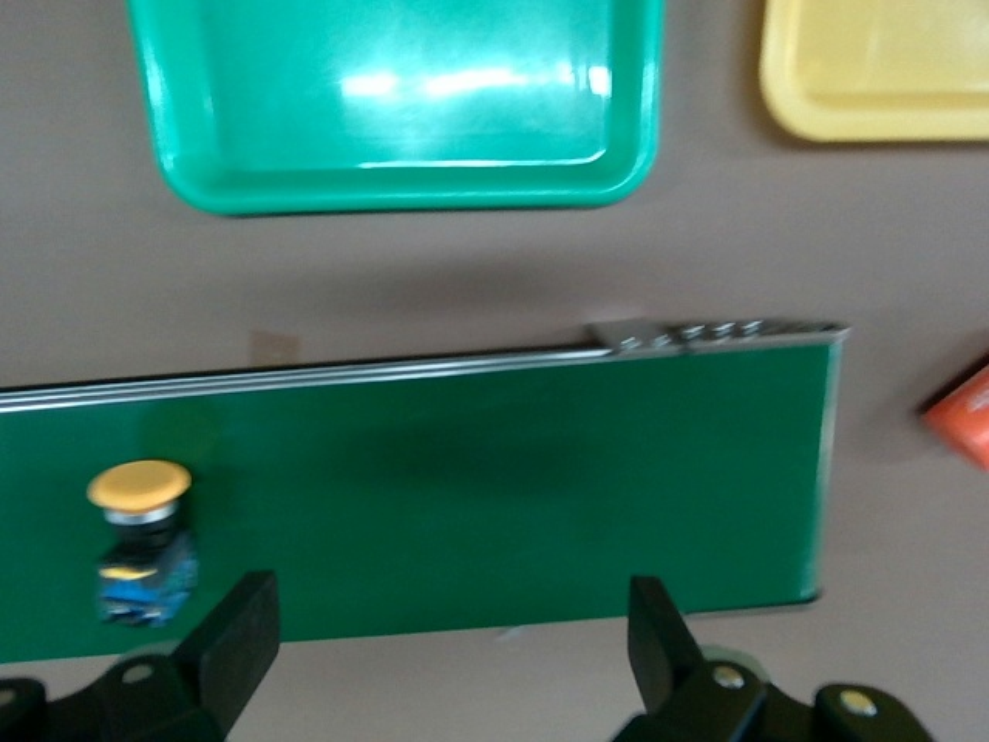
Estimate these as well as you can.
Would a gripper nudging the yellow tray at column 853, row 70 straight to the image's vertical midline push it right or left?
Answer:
left
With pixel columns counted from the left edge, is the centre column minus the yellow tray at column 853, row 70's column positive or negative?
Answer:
negative
